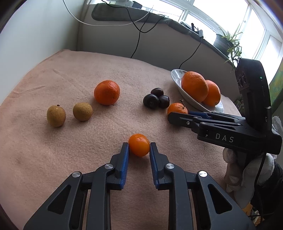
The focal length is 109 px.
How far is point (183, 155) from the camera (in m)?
0.14
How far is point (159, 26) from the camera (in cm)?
32.2
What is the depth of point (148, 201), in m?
0.09
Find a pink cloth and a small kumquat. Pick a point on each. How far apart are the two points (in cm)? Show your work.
Pink cloth: pixel (71, 74), depth ≈ 18.3 cm
Small kumquat: pixel (139, 144), depth ≈ 11.2 cm
Gap across the image ≈ 18.7 cm
Depth gap = 18.3 − 11.2 = 7.1 cm
Straight-line distance = √(gap across the image² + depth gap²) = √(18.7² + 7.1²) = 20.0 cm
